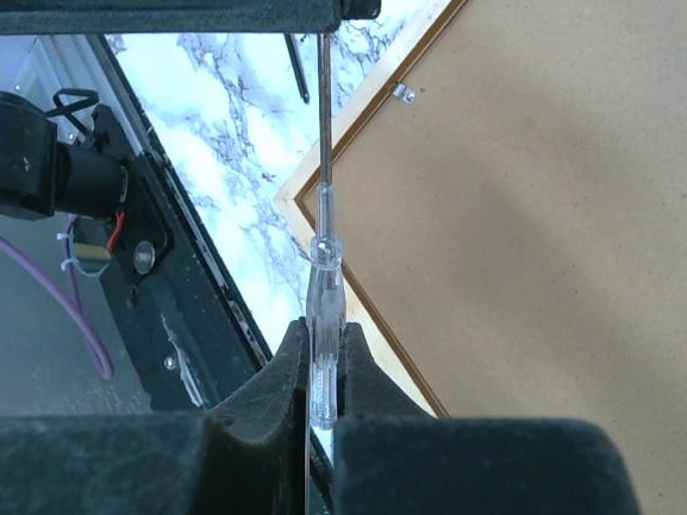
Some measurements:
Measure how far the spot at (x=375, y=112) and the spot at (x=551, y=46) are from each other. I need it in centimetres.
10.4 cm

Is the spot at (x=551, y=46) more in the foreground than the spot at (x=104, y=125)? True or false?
true

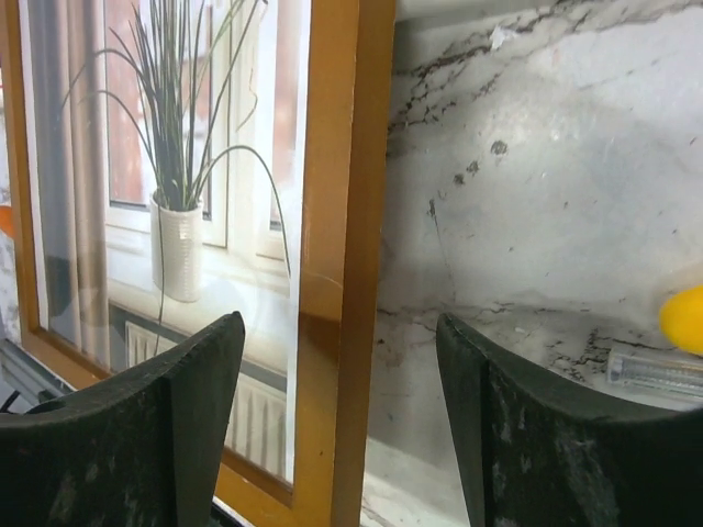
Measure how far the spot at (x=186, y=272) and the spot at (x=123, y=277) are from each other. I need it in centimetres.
6.6 cm

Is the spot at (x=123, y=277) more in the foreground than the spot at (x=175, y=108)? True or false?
false

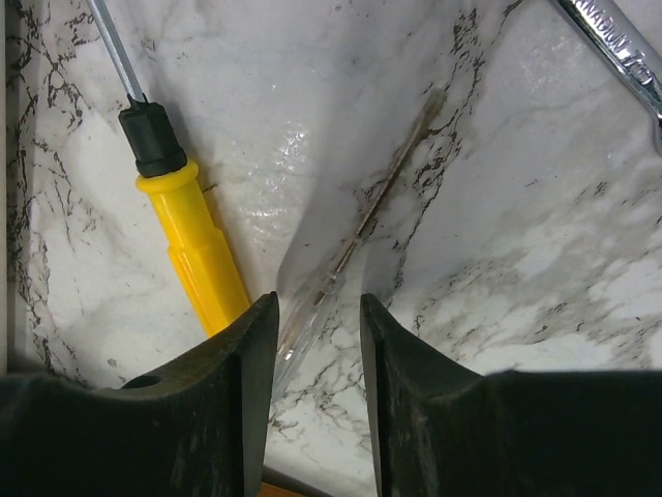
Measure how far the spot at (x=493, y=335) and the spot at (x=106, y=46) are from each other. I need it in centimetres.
15.9 cm

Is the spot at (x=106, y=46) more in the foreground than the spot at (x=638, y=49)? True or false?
false

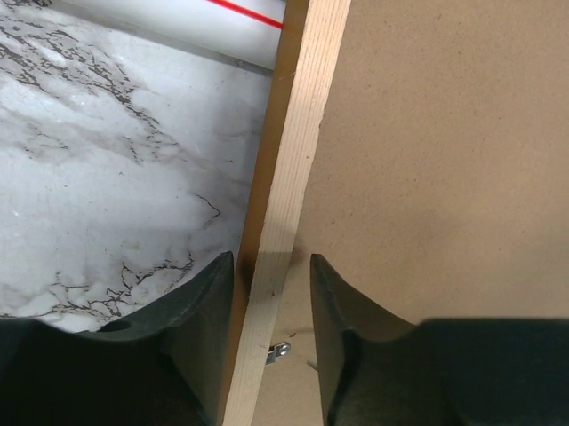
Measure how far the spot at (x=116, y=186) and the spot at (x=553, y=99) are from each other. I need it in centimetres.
22.5 cm

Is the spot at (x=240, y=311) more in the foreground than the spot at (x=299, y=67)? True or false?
false

